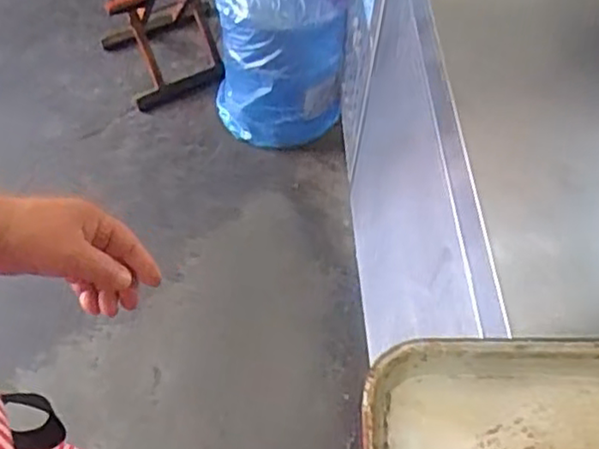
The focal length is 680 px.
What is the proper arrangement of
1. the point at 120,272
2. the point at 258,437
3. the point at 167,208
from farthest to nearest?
the point at 167,208, the point at 258,437, the point at 120,272

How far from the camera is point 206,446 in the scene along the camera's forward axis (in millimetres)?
1273

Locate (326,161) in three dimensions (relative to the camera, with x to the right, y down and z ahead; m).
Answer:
(0.060, -0.147, 1.587)

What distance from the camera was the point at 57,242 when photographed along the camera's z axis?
44.9cm

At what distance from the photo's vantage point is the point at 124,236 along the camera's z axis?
499mm

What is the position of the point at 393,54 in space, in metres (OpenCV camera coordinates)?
(0.149, -0.272, 1.098)

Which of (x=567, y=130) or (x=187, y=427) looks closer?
(x=567, y=130)

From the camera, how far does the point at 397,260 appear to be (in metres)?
1.30

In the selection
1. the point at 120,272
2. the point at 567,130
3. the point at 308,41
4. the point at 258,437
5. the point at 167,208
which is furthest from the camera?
the point at 167,208

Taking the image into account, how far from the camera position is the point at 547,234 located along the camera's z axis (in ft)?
3.85

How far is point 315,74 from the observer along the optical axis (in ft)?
4.61

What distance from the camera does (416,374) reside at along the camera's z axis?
39.5 centimetres

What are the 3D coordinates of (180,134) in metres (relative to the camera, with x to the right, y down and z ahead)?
(-0.290, -0.217, 1.631)

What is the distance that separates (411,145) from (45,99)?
3.305 ft

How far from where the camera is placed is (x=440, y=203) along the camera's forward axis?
3.971ft

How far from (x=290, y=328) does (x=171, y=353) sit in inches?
9.71

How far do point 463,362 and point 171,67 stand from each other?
1.57 metres

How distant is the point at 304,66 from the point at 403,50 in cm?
35.1

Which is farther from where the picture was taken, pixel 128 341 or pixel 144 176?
pixel 144 176

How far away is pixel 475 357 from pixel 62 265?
0.28 meters

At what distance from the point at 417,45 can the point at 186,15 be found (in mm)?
919

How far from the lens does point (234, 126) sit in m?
1.62

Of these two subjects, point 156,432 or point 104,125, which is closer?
point 156,432
